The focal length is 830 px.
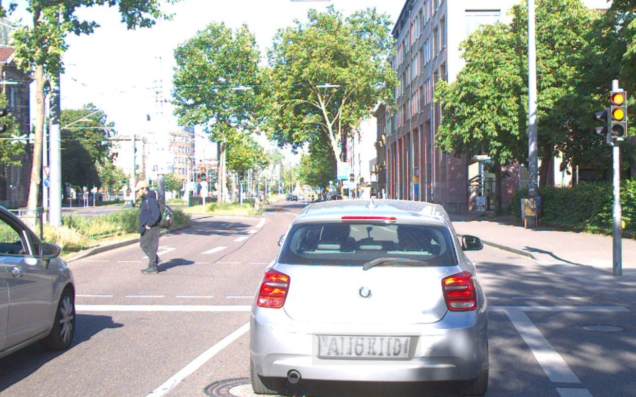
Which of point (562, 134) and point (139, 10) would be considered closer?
point (139, 10)

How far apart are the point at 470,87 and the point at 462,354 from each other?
31.0 m

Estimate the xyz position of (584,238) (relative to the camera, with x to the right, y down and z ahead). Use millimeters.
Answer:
(8155, 1180, 24826)

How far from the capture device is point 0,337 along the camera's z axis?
20.5ft

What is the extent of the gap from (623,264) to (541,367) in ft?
35.2

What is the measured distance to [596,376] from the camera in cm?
668

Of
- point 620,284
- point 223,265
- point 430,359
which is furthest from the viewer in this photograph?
point 223,265

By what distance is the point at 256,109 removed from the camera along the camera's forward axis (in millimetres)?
65589

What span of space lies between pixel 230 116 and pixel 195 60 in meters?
5.10

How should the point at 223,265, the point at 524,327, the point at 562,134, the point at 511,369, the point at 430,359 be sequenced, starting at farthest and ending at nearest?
1. the point at 562,134
2. the point at 223,265
3. the point at 524,327
4. the point at 511,369
5. the point at 430,359

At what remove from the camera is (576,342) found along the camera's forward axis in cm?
820

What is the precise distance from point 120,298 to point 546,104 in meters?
27.6

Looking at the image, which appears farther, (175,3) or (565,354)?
(175,3)

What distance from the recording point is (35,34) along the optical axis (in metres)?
20.0

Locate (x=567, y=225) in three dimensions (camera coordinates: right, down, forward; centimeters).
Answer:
(937, 97, 3056)

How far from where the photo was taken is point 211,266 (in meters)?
17.1

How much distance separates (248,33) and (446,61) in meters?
15.3

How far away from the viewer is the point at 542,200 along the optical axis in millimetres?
34559

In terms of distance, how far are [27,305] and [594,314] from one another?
22.3 ft

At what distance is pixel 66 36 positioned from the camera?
2072cm

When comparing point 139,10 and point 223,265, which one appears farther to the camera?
point 139,10

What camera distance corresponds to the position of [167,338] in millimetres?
8658

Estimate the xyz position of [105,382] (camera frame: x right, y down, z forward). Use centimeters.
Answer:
(-164, 135, 660)
